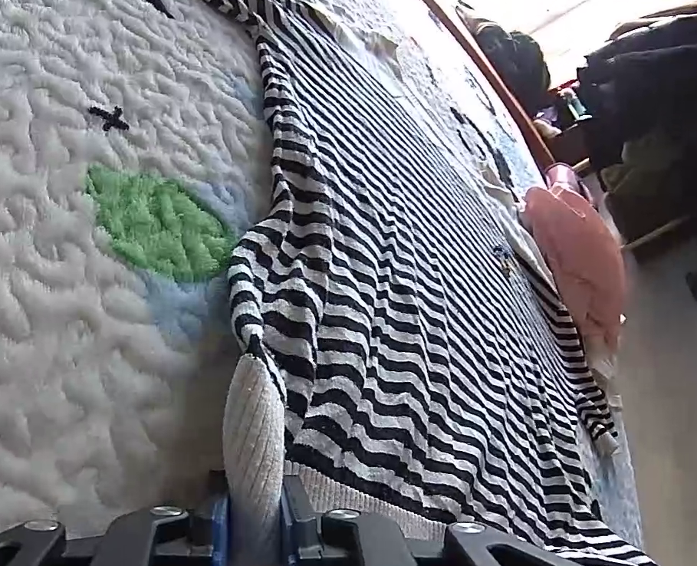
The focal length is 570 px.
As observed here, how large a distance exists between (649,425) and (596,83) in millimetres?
1049

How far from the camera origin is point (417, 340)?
0.311 metres

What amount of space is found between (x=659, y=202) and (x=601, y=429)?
4.357 feet

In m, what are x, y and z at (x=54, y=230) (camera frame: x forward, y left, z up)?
(0.162, 0.091, 0.018)

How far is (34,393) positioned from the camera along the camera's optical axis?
0.132m

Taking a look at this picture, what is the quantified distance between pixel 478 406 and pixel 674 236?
1.725 m

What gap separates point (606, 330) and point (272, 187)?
2.089ft

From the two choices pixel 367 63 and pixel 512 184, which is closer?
pixel 367 63

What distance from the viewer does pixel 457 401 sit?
320 millimetres

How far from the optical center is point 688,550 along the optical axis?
1.128 metres

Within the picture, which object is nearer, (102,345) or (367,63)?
(102,345)

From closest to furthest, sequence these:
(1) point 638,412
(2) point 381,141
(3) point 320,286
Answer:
1. (3) point 320,286
2. (2) point 381,141
3. (1) point 638,412

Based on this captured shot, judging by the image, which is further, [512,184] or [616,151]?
[616,151]

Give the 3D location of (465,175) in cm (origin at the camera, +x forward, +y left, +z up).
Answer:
(61.7, -13.1, 11.9)

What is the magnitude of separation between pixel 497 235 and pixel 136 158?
45.9cm

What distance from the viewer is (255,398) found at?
0.447 feet

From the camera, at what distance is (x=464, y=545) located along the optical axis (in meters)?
0.084

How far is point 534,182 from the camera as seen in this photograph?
1.086m

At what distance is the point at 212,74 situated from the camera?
291 mm

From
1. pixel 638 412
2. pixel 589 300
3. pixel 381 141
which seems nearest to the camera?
pixel 381 141

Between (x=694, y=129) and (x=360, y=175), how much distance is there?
61.78 inches

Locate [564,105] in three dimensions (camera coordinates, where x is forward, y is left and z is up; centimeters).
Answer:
(216.1, -90.4, 73.5)

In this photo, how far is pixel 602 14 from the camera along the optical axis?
231.4cm
